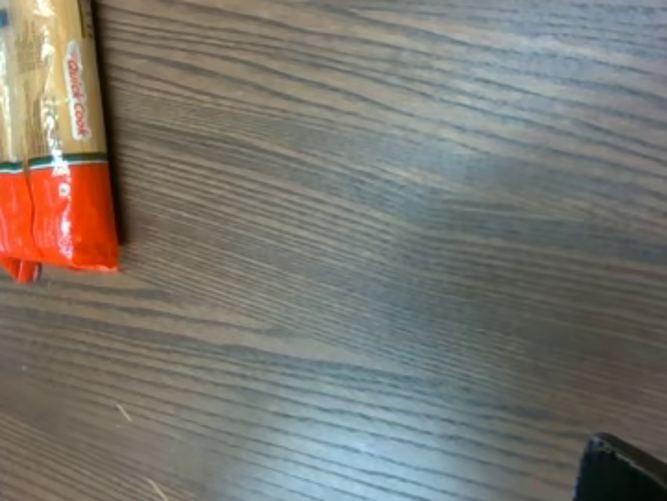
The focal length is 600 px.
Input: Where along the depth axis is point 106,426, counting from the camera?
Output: The camera is 36.3 cm from point 106,426.
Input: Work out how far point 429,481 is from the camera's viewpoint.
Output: Somewhere near 31.2 cm.
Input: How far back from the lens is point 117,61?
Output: I'd estimate 31.8 cm.
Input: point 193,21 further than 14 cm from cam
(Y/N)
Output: Y
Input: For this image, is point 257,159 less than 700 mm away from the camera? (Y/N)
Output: Y
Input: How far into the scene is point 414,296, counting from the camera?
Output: Depth: 29.7 cm.
